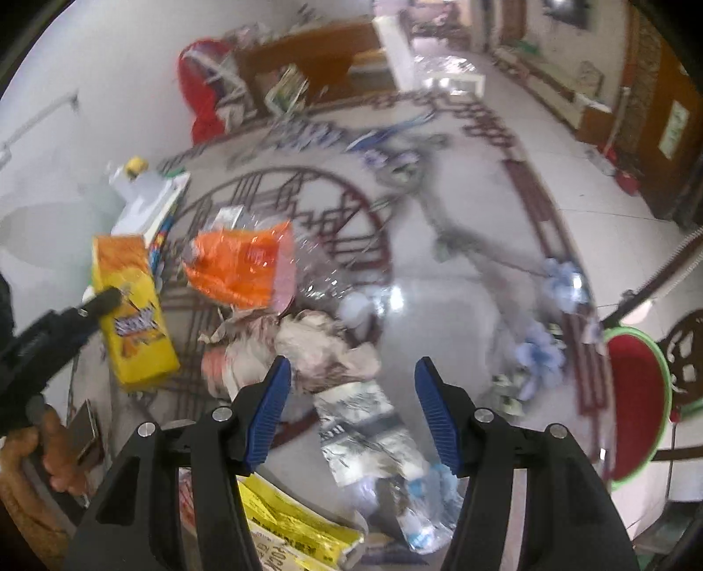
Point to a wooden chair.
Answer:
(685, 351)

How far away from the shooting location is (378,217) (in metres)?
0.31

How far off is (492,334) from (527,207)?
18.1 centimetres

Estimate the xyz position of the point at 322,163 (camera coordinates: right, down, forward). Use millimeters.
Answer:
(-46, -206, 382)

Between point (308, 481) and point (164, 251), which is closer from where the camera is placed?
point (308, 481)

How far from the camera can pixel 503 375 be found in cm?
20.5

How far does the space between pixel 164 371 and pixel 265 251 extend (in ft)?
0.44

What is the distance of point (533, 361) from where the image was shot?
0.667 ft

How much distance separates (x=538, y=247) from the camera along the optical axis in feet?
0.82

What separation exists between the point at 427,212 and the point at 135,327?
0.32 m

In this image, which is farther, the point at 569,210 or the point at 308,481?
the point at 569,210

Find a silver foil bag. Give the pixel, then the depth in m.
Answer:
[369,426], 0.173 m

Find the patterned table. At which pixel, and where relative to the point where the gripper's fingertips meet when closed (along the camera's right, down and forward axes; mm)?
(461,281), offset (107, -51, 124)

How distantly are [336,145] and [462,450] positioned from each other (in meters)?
0.45

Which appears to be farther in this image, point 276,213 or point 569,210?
point 569,210

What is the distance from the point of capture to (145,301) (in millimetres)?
176

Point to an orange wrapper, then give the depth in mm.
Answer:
[239, 270], 222 mm

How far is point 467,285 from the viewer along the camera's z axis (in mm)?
250

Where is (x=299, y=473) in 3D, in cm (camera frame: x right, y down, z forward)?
(-4.7, 15.8, 20.1)

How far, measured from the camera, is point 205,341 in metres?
0.28

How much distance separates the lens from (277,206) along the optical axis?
1.164 feet
